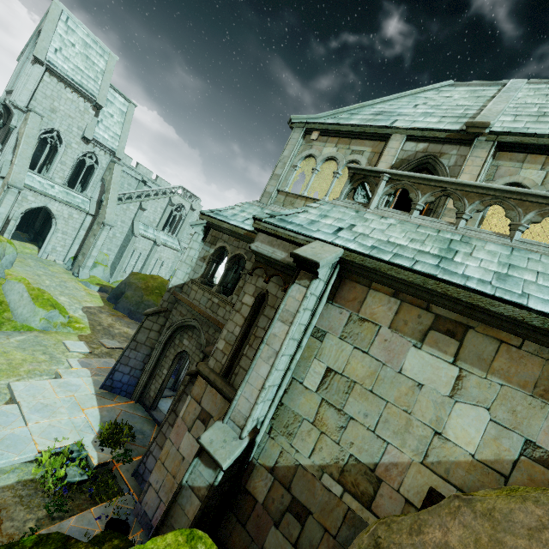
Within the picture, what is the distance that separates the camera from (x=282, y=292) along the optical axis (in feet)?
22.6

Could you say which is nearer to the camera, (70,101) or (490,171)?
(490,171)

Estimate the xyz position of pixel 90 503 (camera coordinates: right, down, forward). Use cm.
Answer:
(-485, 602, 723)

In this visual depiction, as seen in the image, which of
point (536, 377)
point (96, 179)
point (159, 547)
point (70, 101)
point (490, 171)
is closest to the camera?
point (159, 547)

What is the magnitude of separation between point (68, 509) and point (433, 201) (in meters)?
11.7

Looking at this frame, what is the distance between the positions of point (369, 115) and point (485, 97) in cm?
472

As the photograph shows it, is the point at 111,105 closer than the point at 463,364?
No

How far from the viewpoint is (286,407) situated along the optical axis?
19.8 feet

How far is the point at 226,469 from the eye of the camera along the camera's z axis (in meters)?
5.42

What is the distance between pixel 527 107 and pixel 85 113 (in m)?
32.4

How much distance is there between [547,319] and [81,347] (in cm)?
1723

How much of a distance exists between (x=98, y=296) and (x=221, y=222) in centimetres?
1809

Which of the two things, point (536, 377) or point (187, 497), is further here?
point (187, 497)

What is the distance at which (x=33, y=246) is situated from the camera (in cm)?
2912

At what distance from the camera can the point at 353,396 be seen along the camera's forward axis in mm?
5445

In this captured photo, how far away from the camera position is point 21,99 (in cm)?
2203

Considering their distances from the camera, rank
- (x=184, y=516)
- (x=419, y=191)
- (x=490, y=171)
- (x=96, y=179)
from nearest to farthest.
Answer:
(x=184, y=516), (x=419, y=191), (x=490, y=171), (x=96, y=179)

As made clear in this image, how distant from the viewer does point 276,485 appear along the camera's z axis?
5.71 m

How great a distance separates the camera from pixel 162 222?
35844mm

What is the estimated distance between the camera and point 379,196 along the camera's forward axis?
23.5 feet

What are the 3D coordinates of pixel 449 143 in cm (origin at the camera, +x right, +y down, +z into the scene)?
(569, -427, 895)

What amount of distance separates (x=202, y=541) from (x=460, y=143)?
1132 cm

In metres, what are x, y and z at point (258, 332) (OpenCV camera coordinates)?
(-0.40, 1.46, 6.92)
